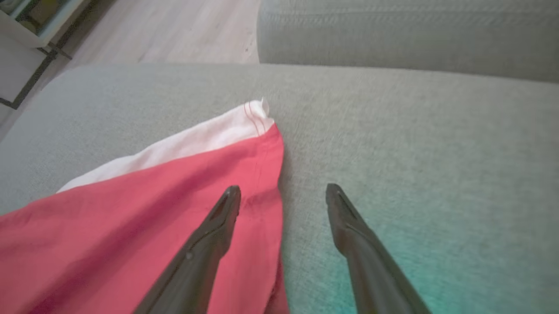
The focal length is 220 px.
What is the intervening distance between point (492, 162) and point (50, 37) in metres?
2.255

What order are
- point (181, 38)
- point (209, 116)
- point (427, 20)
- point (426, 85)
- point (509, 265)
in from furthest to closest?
point (181, 38), point (427, 20), point (209, 116), point (426, 85), point (509, 265)

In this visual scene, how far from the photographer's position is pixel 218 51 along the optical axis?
0.897 m

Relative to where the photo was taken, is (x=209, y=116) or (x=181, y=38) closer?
(x=209, y=116)

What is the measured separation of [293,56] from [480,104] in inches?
9.63

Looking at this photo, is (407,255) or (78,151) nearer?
(407,255)

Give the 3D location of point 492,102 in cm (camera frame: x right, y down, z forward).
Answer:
(11.9, -4.0, 11.5)

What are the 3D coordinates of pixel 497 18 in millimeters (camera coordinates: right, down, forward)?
(196, -140, 179)

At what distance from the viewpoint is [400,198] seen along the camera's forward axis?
106mm

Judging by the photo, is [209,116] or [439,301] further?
[209,116]

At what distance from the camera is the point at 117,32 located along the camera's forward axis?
1.414 metres

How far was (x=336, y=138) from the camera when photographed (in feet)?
0.437

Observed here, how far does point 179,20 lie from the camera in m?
1.138

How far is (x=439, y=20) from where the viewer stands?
0.659ft

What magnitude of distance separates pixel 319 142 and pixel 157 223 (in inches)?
4.67

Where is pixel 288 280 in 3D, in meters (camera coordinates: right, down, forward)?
(0.004, 0.053, 0.107)

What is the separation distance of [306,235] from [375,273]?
0.051 meters

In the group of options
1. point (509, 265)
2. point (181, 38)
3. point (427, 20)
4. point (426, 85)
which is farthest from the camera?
point (181, 38)

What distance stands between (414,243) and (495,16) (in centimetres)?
23.4

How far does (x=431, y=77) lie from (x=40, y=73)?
8.332 feet

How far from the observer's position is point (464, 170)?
0.337 ft

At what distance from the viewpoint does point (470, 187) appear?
9.9 centimetres

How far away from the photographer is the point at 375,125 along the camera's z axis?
12.9 cm
